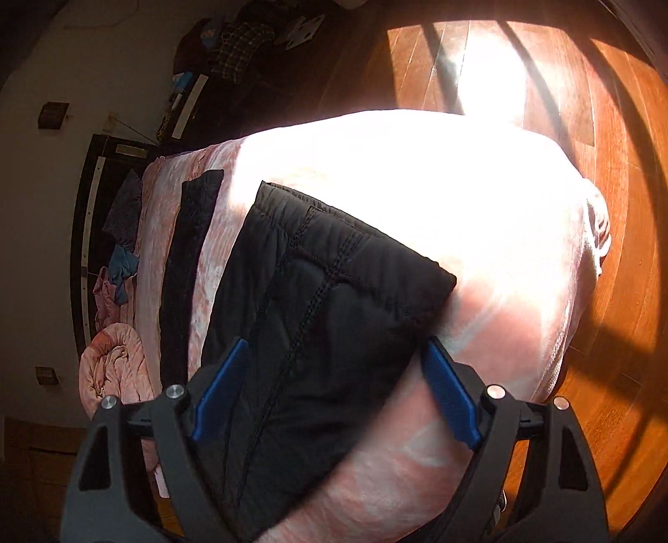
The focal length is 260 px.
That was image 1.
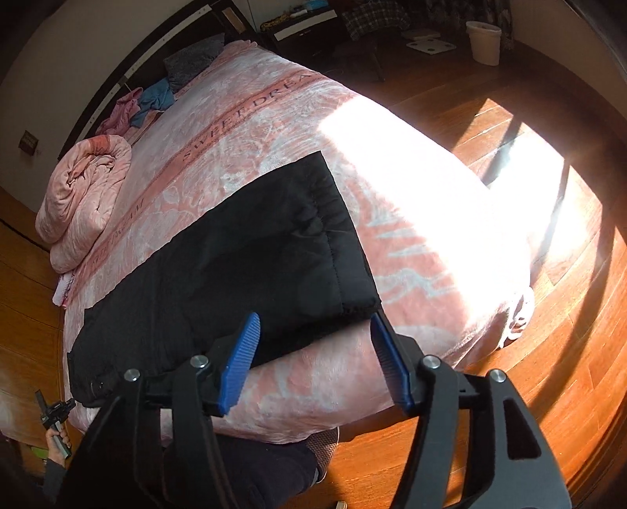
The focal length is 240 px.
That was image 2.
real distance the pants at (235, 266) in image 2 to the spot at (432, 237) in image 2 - 0.194 m
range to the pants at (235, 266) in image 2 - 0.239 m
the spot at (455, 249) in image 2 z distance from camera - 0.188 m
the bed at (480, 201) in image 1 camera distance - 0.105 m
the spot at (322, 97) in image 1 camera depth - 0.908 m
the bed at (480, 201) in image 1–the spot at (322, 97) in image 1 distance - 1.084 m
